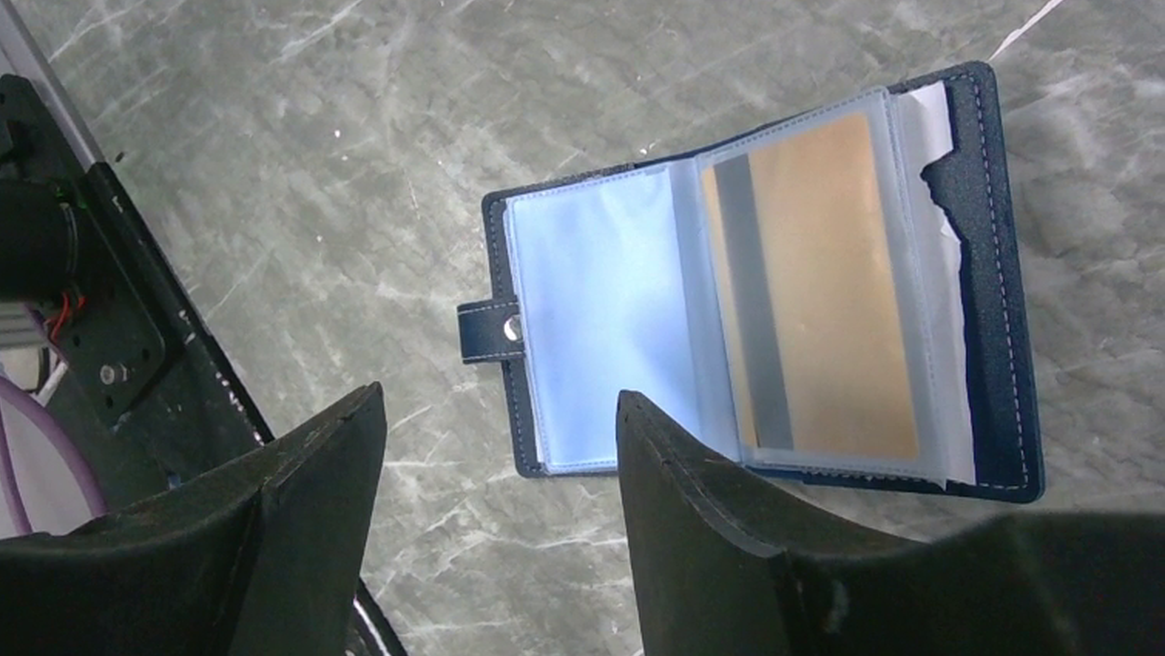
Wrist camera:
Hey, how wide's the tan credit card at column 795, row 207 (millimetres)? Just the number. 49
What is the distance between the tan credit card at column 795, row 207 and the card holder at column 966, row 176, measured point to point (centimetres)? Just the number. 4.0
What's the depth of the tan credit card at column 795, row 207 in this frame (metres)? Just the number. 0.182
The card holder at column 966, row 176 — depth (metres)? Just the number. 0.154
